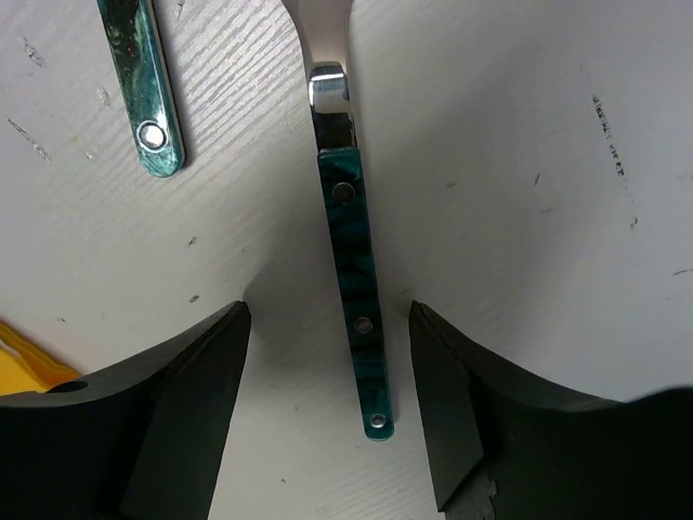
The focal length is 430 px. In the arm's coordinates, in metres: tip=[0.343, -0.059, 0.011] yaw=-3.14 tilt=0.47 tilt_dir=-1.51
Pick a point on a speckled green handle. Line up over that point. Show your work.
Speckled green handle: at (128, 18)
Where the gripper would land: (329, 309)
Offset right in the picture ≈ -0.050 m
Offset up in the picture ≈ 0.089 m
Picture right, in the arm's axes = (cos(yaw), sin(yaw)) = (cos(-3.14), sin(-3.14)) = (-1.000, -0.002)
Picture up, in the arm's axes = (-sin(yaw), cos(yaw)) = (0.002, -1.000)
Move = offset right × picture right + offset up × picture up = -0.050 × (-1.000, -0.002) + 0.089 × (0.002, -1.000) = (0.050, -0.089) m
Target = tip + move = (0.343, -0.059) + (0.050, -0.089) = (0.393, -0.148) m
Length of the move = √(0.050² + (-0.089)²) = 0.102 m
Lined up already (within 0.02 m)? 0.102 ≥ 0.02, so no
